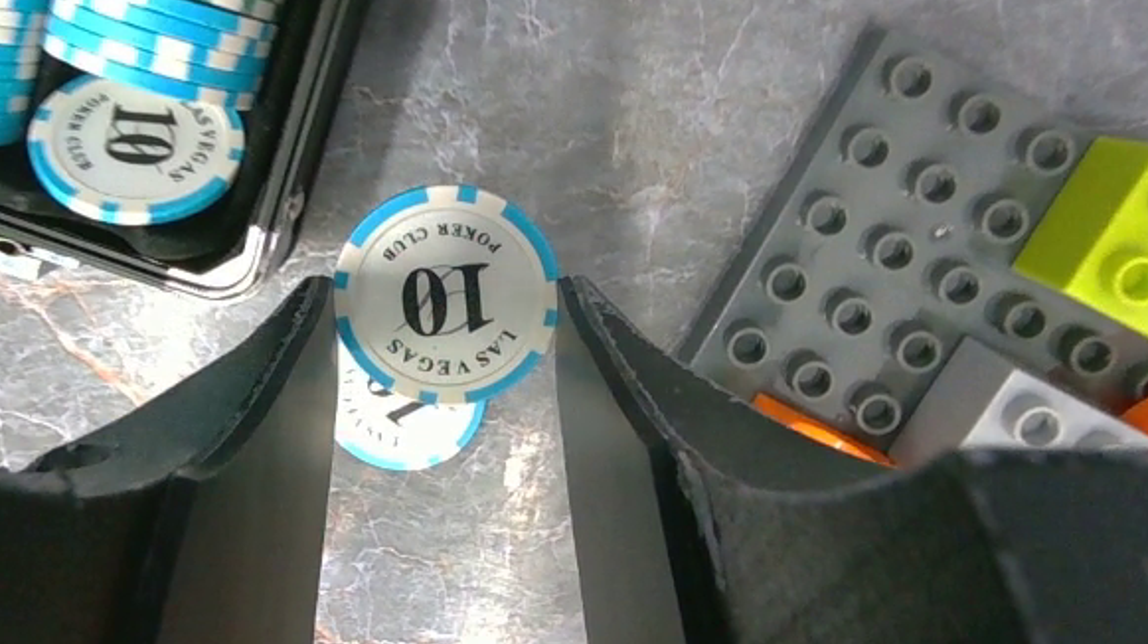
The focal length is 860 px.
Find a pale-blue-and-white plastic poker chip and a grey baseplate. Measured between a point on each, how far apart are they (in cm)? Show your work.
Pale-blue-and-white plastic poker chip: at (396, 431), depth ≈ 20.0 cm
Grey baseplate: at (866, 281), depth ≈ 18.0 cm
Gap in the image plane ≈ 10.8 cm
Depth gap = 20.0 − 18.0 = 2.0 cm
Distance = √(gap in the image plane² + depth gap²) = √(10.8² + 2.0²) = 11.0 cm
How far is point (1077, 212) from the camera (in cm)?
16.4
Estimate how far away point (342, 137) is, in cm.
19.2
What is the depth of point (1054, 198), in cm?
17.4
